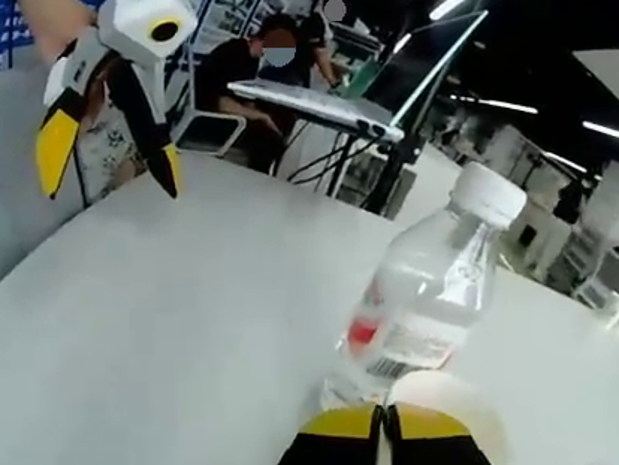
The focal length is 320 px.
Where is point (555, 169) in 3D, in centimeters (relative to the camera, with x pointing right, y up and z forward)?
(401.3, 120.5, 403.7)

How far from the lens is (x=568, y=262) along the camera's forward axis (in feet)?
9.103

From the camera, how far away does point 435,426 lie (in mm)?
77

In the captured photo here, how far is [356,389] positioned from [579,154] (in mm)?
6147

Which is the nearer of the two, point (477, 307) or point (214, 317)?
point (477, 307)

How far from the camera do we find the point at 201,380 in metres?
0.181

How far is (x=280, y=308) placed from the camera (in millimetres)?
267

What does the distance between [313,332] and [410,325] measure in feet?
0.444

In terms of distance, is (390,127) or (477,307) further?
(390,127)

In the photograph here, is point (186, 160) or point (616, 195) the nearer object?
point (186, 160)

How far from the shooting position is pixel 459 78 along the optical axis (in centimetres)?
442.7

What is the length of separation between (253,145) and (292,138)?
9.44 inches

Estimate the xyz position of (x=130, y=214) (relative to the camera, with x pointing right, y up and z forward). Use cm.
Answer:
(-20.1, 2.5, 31.0)

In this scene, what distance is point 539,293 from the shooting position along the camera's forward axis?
50.8cm

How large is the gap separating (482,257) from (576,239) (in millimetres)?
4049

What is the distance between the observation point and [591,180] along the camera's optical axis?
3.802 m

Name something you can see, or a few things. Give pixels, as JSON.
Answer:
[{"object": "clear plastic bottle", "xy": [423, 305]}]

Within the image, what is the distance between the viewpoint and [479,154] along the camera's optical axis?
15.699 ft
